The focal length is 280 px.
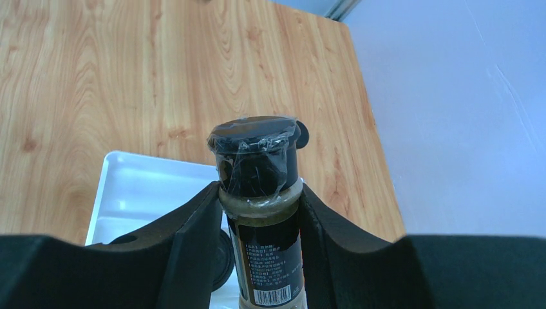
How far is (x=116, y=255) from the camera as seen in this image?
5.0cm

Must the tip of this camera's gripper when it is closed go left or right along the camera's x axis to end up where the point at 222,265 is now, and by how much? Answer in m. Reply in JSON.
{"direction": "left", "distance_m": 0.039}

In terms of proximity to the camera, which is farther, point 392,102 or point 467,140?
point 392,102

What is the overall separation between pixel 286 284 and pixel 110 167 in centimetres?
28.3

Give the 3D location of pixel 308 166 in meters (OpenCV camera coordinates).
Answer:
(0.066, 0.024, 0.487)

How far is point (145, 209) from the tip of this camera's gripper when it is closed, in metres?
0.25

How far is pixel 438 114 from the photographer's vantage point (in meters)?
0.49

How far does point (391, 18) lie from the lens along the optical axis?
0.58 meters

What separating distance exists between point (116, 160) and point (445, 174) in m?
0.51

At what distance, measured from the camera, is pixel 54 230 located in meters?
0.30

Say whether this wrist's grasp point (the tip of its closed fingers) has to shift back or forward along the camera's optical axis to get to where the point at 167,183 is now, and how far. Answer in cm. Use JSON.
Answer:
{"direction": "forward", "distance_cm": 22.0}

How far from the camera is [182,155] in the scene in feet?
1.29

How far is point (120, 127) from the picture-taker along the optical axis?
368mm

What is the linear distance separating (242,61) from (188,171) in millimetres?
237

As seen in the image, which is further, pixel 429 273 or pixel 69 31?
pixel 69 31

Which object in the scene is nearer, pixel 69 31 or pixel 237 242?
pixel 237 242

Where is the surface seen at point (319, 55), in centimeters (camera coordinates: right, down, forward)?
(10.7, -21.3, 60.6)

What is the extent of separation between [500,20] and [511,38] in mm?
36

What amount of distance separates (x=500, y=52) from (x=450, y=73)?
72 millimetres

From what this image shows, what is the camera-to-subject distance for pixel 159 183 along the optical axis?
0.36 m

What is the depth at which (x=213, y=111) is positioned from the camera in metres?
0.44

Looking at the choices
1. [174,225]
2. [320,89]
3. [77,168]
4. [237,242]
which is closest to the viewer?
[174,225]

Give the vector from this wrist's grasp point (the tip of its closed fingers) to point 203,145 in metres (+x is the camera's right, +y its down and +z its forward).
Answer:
(-0.093, -0.030, 0.264)

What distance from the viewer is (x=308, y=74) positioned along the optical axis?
1.865 ft

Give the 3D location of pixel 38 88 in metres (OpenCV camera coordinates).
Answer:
(-0.288, -0.080, 0.340)

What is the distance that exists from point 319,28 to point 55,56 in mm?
510

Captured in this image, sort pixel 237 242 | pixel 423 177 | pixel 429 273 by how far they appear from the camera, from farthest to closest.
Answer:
1. pixel 423 177
2. pixel 237 242
3. pixel 429 273
